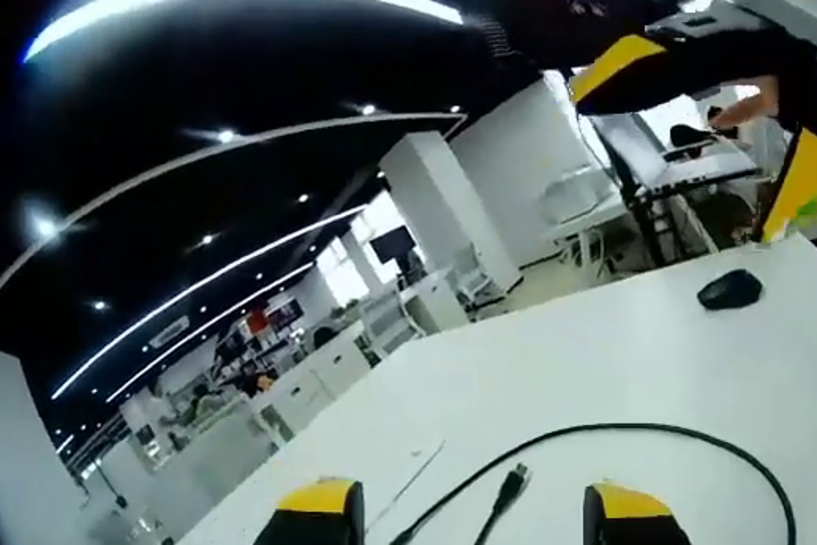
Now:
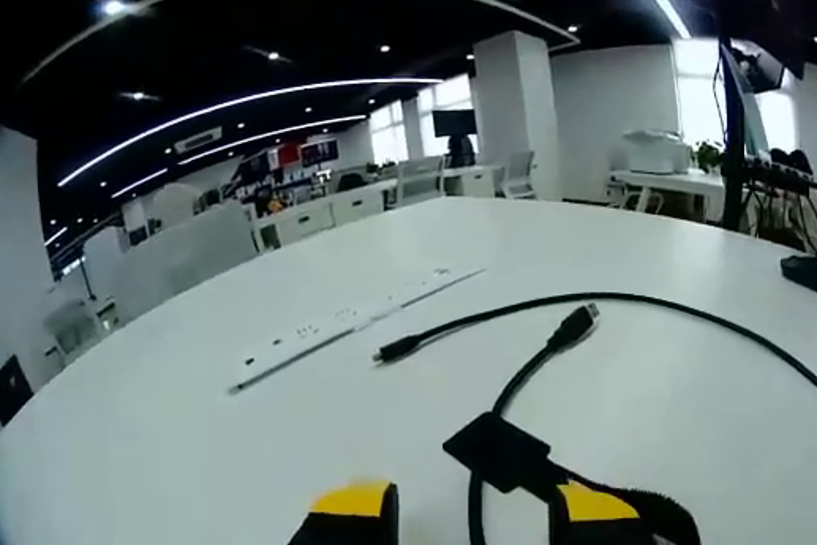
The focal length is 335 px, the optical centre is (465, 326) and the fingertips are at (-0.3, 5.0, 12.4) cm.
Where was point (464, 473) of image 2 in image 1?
out of view
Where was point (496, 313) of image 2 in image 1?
[461, 488]
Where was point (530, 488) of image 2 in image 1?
out of view
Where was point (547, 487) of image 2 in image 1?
out of view
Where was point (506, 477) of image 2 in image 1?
out of view
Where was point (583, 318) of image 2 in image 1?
[515, 479]
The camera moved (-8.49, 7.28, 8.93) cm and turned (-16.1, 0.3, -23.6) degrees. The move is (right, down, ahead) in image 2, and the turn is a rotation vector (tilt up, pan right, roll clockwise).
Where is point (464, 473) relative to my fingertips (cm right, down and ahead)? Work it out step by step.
Same point in image 1: out of view, so can't triangulate
Depth by eye ~ 14.7 cm
Right of the camera ~ -0.1 cm
Down from the camera ~ 6.9 cm
Offset = (right, down, depth) - fingertips = (-0.1, 6.9, 14.7) - (-0.3, 5.0, 12.4) = (0.2, 1.9, 2.3) cm
Is that point where the fingertips would close? no
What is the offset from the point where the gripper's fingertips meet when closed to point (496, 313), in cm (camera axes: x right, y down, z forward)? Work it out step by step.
Same point in image 1: (461, 488)
Lens distortion: too large to triangulate
Depth by eye ~ 27.6 cm
Right of the camera = (x - centre x) * depth / focal length = (496 - 465) * 27.6 / 335 = 2.6 cm
Down from the camera = (y - centre y) * depth / focal length = (313 - 326) * 27.6 / 335 = -1.1 cm
Offset = (right, down, depth) - fingertips = (2.6, -1.1, 27.6) - (-0.3, 5.0, 12.4) = (2.9, -6.1, 15.2) cm
Is that point where the fingertips would close? no
